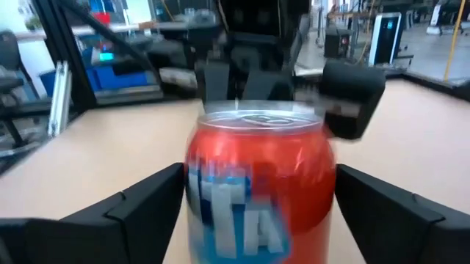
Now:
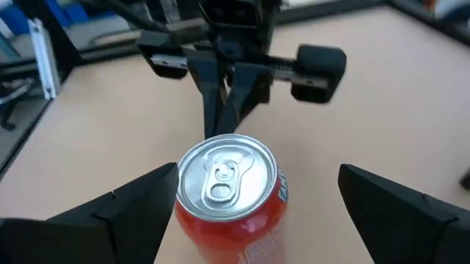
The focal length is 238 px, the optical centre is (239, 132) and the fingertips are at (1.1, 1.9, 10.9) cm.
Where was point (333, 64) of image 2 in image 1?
[370, 79]
